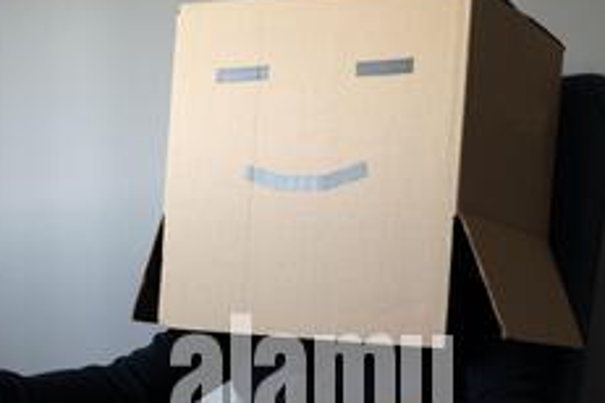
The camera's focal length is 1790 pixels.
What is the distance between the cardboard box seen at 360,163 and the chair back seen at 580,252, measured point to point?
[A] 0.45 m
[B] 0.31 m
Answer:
A
